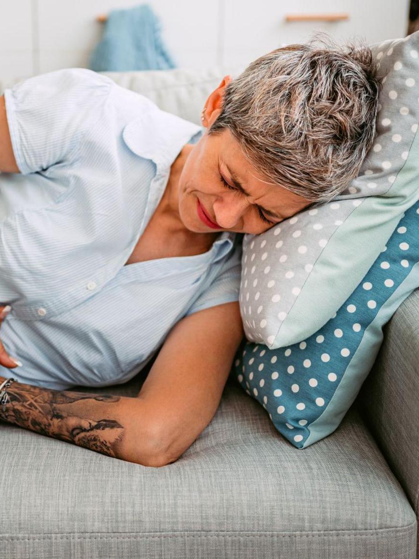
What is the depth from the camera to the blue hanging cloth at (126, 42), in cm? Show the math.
Opposite edges: (88, 65), (175, 65)
Real span across the line of sight ≈ 29.9 cm
Span in pixels = 175 - 88 = 87 px
Focal length ≈ 790 px
Distance = focal length * real span / span in pixels = 790 * 29.9 / 87 = 271.5 cm
